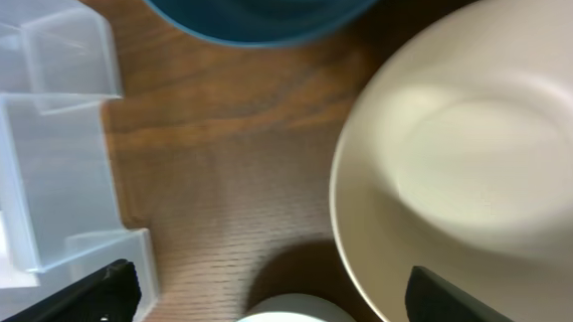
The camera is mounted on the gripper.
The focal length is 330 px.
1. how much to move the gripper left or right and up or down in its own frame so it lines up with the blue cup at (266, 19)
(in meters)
0.001 m to the left, 0.073 m up.
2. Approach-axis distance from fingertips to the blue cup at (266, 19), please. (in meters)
0.163 m.
